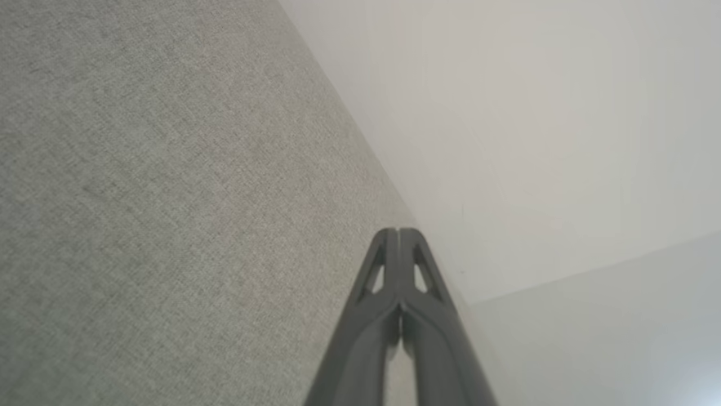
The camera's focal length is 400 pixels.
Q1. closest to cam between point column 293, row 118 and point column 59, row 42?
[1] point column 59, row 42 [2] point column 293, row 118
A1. 1

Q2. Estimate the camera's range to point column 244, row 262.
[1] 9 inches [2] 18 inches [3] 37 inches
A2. 1

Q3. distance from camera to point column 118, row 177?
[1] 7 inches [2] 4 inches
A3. 1

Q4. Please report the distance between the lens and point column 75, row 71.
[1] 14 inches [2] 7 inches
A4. 2

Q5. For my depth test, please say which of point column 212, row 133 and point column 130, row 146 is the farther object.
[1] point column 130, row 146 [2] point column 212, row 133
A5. 2

